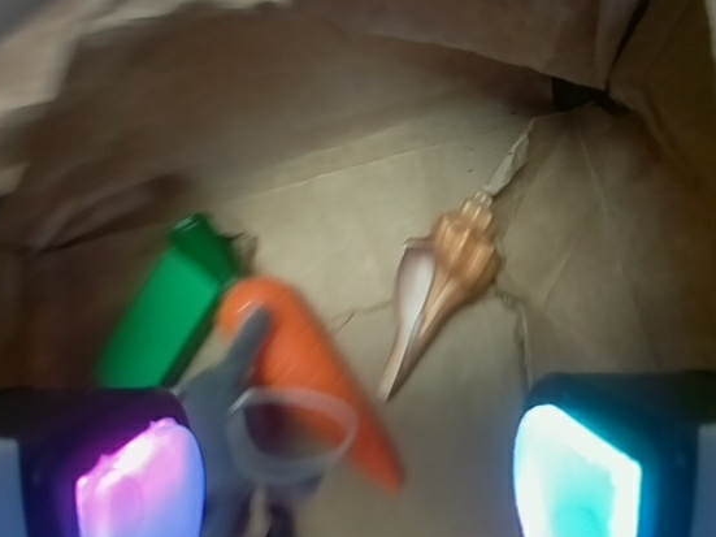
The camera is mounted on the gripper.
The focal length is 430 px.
Q: Find the distance between the orange carrot at pixel (304,369) and the camera.
a. 15 cm b. 22 cm
A: a. 15 cm
Q: Give me the direct distance from the spot at (369,529) to the orange carrot at pixel (304,369).
a. 8 cm b. 16 cm
A: a. 8 cm
Q: More than 30 cm between the camera and the shell at pixel (447,278)?
a. Yes b. No
A: b. No
Q: Could you tell me how far apart the shell at pixel (447,278) and the spot at (511,295) really are?
a. 2 cm b. 4 cm c. 6 cm
A: b. 4 cm
